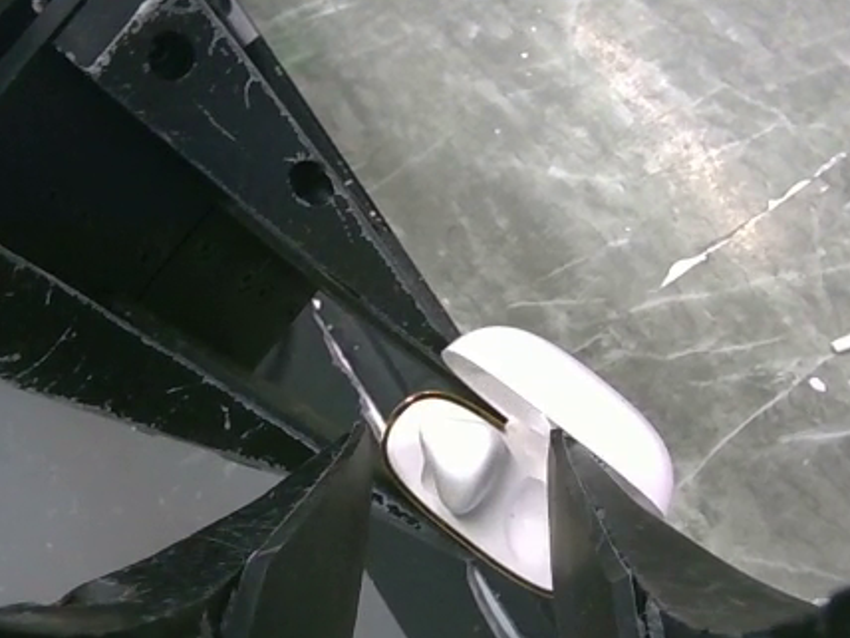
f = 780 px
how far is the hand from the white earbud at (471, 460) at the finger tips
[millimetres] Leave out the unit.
4
